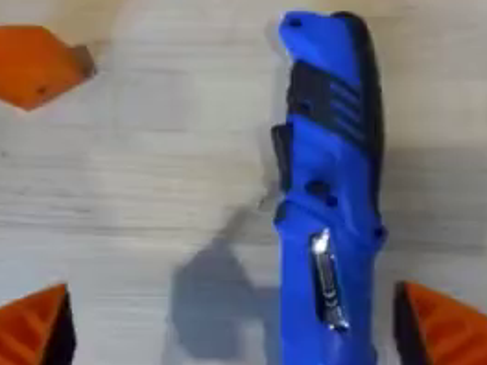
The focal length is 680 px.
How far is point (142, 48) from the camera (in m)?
0.37
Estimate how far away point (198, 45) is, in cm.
36.6
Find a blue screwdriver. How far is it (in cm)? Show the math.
Position in the image: (325, 222)
Opposite edges: (277, 235), (384, 231)
Span in pixels = sqrt((384 - 277)**2 + (235 - 231)**2) = 107 px
True span ~ 5.3 cm
Depth = focal length * true span / span in pixels = 680 * 5.3 / 107 = 33.7 cm
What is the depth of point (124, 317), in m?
0.38
